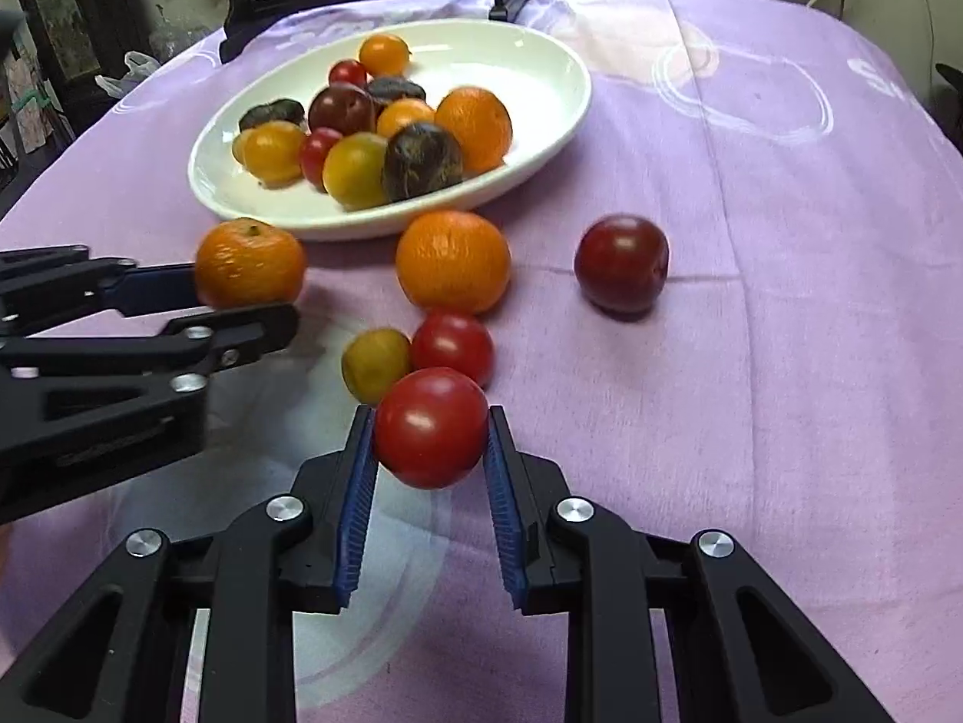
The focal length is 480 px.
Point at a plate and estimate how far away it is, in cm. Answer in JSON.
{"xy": [533, 73], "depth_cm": 29.3}
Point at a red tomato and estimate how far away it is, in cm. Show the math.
Location: (430, 427)
Endpoints: (431, 368), (431, 489)
Size in the image = 489 − 368 = 121 px
Actual size ≈ 2.9 cm
Distance from the camera = focal length × actual size ÷ size in the image = 480 × 2.9 ÷ 121 = 11.5 cm
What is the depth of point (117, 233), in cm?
29.0
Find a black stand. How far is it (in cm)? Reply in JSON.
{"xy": [256, 4], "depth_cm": 50.1}
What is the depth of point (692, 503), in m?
0.131
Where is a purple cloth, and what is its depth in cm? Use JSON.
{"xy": [827, 389], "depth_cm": 13.9}
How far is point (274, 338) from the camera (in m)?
0.161
